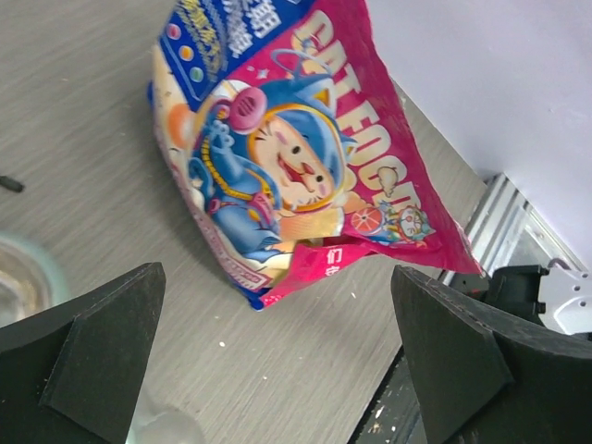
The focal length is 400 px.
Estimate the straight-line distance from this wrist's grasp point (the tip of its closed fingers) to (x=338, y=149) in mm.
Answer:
143

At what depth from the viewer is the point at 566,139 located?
0.645 meters

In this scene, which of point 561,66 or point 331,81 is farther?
point 561,66

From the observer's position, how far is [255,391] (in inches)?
17.24

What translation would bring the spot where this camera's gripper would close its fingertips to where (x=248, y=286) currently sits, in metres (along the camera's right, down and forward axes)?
(-0.041, 0.047, 0.261)

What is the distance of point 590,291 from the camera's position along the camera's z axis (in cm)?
42.7

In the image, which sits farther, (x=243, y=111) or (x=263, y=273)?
(x=263, y=273)

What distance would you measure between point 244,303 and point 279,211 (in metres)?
0.189

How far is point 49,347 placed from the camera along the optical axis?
0.075 meters

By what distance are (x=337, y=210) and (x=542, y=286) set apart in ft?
1.058

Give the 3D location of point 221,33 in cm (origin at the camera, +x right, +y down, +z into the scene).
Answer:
(-5.7, -14.3, 30.0)

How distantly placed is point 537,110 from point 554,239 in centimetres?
26.0

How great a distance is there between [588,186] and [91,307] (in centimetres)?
79.1

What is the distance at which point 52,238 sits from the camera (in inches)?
15.28

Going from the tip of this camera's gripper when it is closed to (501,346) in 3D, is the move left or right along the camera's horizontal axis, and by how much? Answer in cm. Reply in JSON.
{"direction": "right", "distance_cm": 4.7}

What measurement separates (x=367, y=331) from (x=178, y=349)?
24.4 cm

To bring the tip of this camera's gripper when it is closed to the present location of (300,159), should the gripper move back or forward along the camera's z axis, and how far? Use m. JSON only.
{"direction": "forward", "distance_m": 0.139}

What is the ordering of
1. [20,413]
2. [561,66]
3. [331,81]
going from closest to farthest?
1. [20,413]
2. [331,81]
3. [561,66]

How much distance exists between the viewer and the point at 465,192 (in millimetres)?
694

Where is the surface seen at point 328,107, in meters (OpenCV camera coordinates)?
(0.022, -0.076, 0.266)

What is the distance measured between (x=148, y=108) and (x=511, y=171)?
631 millimetres

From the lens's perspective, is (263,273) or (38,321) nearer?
(38,321)

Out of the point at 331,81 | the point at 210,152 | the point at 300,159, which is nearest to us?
the point at 331,81

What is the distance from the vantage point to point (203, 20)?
0.311 meters

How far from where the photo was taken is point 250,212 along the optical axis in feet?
1.047

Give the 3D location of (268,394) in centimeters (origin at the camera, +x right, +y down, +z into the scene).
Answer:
(-3.1, 19.2, 44.3)

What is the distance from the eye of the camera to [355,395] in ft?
1.609
